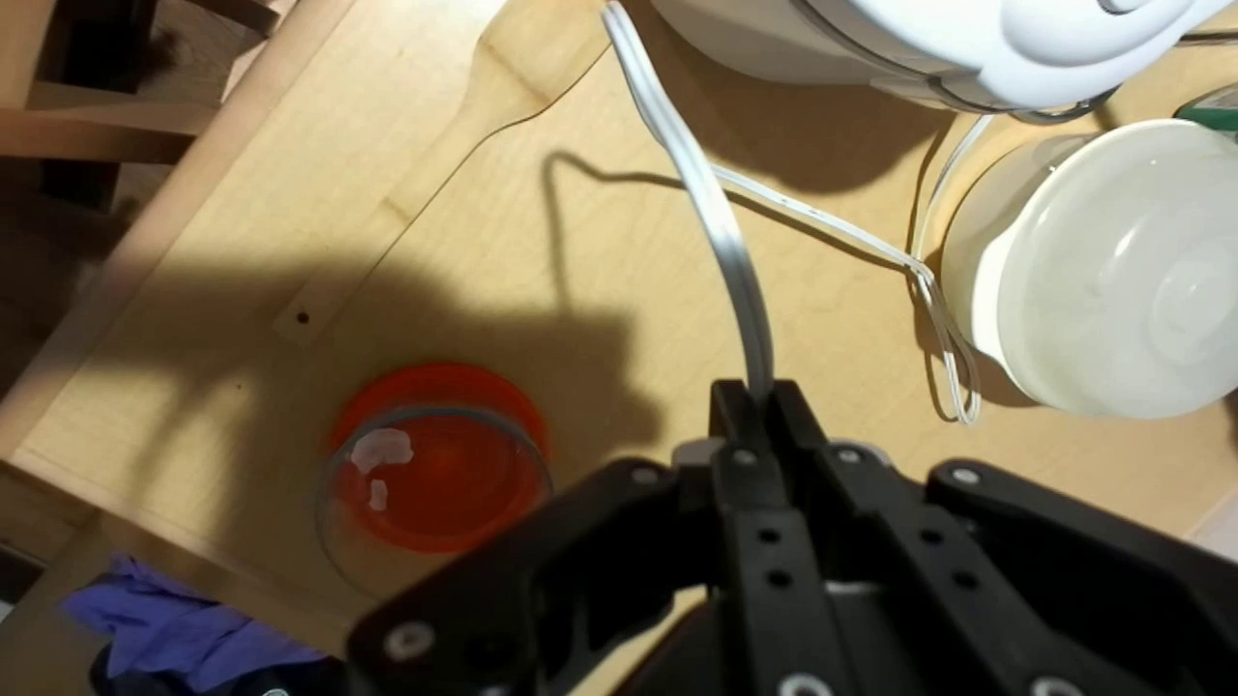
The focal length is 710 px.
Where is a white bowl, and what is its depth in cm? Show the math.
Location: (1111, 271)
Edge pixels: (1089, 135), (1089, 415)
Size in pixels = 415 - 135 = 280 px
Actual size: about 19.5 cm
Depth = focal length * actual size / size in pixels = 710 * 19.5 / 280 = 49.4 cm
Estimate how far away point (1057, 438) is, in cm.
68.0
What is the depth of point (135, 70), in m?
1.046
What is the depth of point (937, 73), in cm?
28.1
